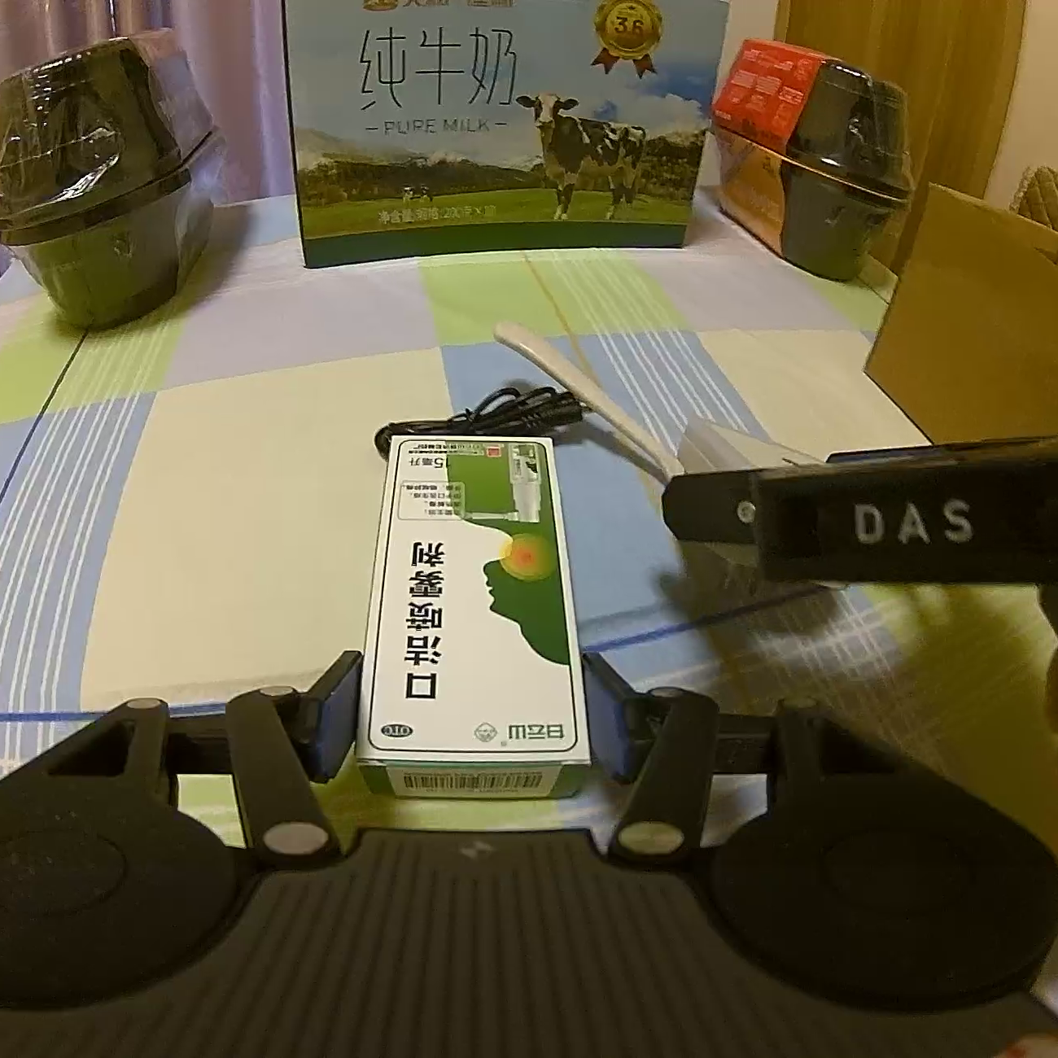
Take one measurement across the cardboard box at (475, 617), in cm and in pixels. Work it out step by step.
Actual span ≈ 5.2 cm
Edges: (369, 617), (574, 618)
Apparent span = √((574 − 369)² + (618 − 617)²) = 205 px
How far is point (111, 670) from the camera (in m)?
0.172
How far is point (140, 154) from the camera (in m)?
0.239
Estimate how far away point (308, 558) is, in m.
0.207
